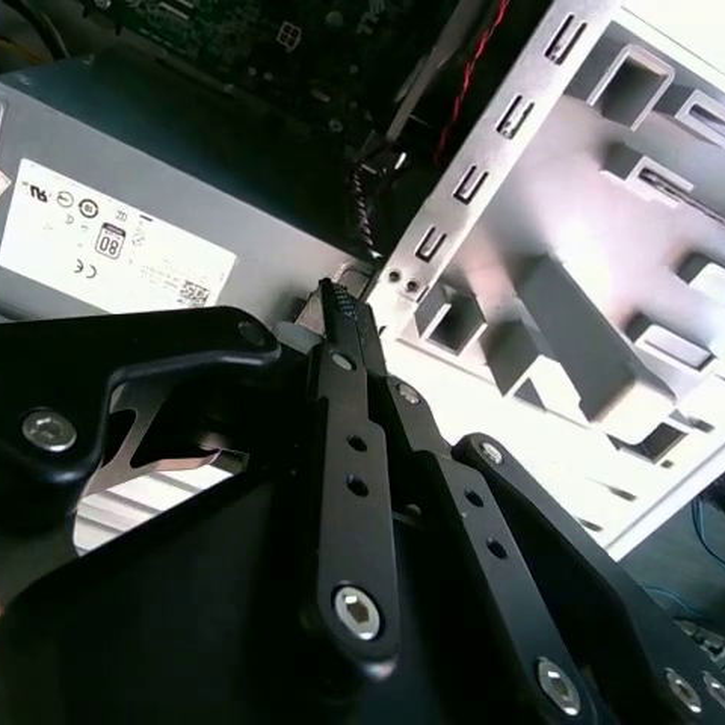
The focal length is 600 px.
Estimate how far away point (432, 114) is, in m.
0.183
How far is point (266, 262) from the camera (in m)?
0.211
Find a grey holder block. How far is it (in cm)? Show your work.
Pixel: (621, 79)
Endpoints: (602, 113), (643, 48)
Size in pixels = sqrt((643 - 602)**2 + (113 - 48)**2) = 77 px
True size ~ 3.7 cm
Distance from the camera = focal length * true size / size in pixels = 600 * 3.7 / 77 = 28.8 cm
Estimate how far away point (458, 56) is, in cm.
17.3
